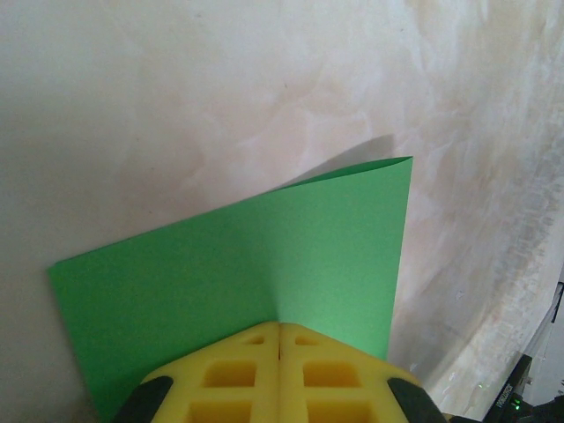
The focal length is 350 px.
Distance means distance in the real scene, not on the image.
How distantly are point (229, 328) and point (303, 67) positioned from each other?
0.206 feet

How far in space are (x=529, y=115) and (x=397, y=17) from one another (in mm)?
165

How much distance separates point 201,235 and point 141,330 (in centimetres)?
2.1

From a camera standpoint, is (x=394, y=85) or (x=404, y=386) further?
(x=394, y=85)

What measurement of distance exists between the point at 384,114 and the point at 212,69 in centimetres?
6.1

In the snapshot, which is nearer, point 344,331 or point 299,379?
point 299,379

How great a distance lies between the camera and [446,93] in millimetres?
129

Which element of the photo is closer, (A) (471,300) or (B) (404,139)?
(B) (404,139)

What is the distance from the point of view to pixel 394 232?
0.12 metres

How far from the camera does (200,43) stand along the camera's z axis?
6.1 cm

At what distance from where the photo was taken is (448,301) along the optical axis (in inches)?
7.45

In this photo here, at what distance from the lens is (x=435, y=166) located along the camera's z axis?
13.8 cm

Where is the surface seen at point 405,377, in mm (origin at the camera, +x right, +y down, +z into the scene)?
(24, 31, 65)

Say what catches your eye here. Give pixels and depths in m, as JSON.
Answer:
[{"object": "sheet", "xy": [265, 256], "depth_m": 0.083}]

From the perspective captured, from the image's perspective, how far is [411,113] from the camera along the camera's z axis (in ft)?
0.38

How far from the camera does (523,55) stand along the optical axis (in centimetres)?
17.7

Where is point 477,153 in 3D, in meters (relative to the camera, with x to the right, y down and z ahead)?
(0.097, -0.029, 0.166)

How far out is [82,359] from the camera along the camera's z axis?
60mm
